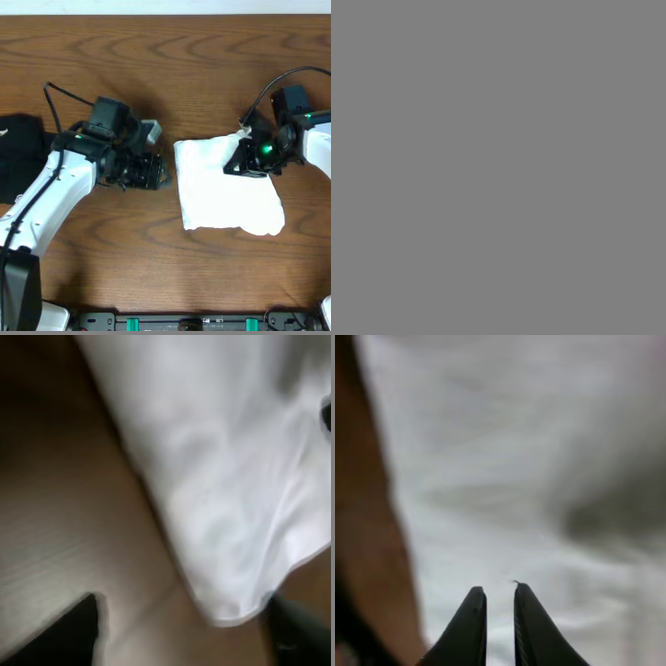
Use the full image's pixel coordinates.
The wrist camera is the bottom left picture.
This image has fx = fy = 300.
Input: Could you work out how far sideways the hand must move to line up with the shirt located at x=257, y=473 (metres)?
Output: Right by 0.057 m
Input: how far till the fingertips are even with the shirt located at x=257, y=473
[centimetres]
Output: 14.6 cm
